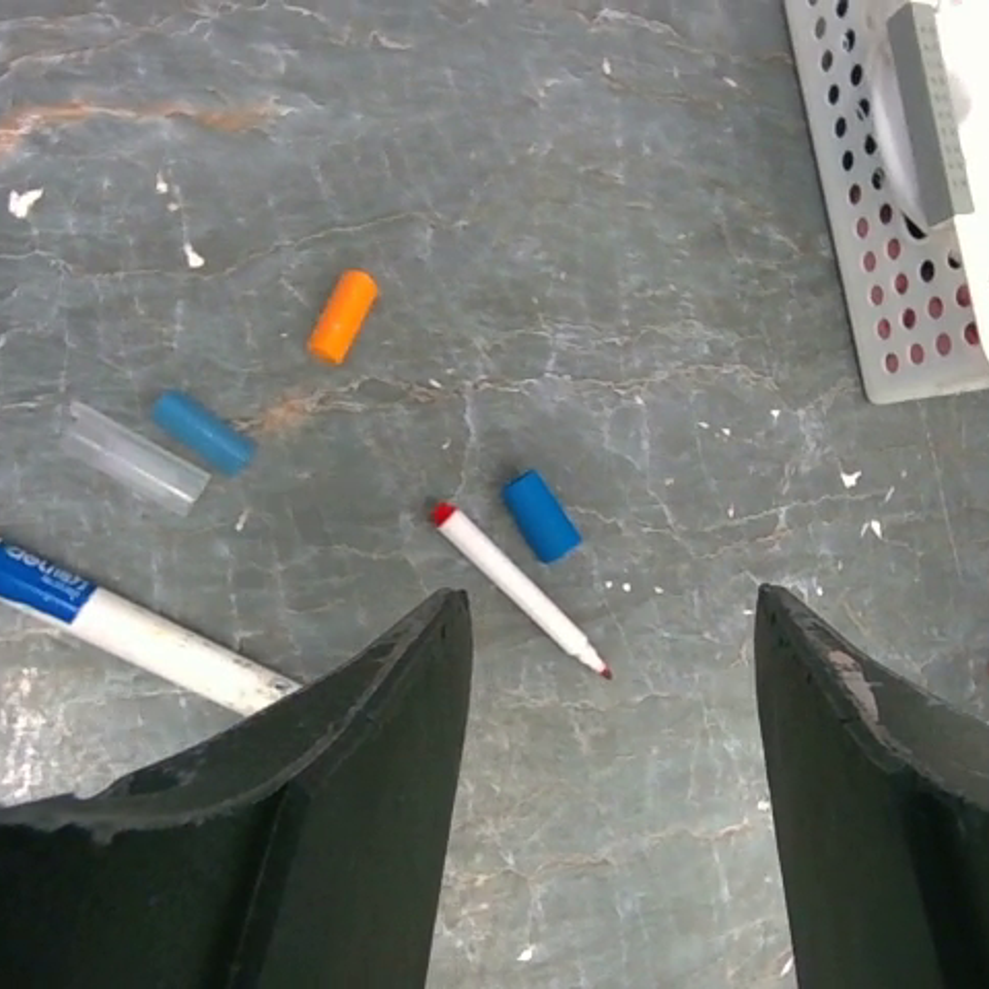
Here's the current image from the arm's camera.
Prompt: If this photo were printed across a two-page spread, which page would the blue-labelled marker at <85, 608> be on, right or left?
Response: left

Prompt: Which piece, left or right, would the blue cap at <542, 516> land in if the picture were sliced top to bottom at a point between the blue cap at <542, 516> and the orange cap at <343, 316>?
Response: right

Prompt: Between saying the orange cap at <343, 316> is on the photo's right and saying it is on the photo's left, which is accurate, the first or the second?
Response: the second

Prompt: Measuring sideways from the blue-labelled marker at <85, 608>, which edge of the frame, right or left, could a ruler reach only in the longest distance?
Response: right

